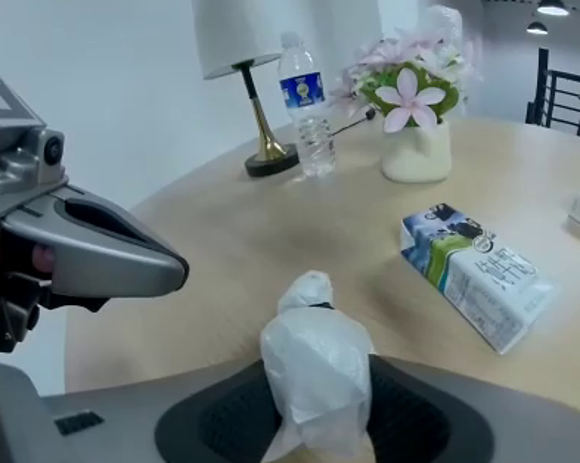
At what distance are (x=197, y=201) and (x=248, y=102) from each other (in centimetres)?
52.0

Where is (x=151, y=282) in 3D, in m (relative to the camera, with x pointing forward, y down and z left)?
(0.119, 0.028, 0.080)

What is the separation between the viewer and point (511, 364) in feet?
0.269

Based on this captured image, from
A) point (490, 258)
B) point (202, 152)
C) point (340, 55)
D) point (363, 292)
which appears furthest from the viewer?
point (340, 55)

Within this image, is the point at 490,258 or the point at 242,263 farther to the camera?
the point at 242,263

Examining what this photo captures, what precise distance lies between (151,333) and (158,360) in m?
0.040

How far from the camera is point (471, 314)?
0.361 feet

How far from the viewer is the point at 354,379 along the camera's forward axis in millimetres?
75

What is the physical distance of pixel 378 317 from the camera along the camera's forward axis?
0.483 feet

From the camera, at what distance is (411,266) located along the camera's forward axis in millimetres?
172

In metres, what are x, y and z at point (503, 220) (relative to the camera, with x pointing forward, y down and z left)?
(0.172, -0.016, -0.227)

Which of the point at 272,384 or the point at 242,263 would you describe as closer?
the point at 272,384

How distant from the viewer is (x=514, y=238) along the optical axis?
151mm

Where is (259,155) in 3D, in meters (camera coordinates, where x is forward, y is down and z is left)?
(0.480, -0.166, 0.070)

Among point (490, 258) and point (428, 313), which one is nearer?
point (490, 258)

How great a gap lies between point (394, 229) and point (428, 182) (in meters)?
0.114

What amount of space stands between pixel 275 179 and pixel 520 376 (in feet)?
1.411

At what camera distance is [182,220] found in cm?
41.1

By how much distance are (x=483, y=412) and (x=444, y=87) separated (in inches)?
11.04

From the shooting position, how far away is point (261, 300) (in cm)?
19.9

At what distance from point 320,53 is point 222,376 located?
4.058 ft

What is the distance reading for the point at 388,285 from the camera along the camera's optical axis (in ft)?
0.543

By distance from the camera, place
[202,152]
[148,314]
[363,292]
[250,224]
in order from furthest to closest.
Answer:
[202,152] > [250,224] > [148,314] > [363,292]
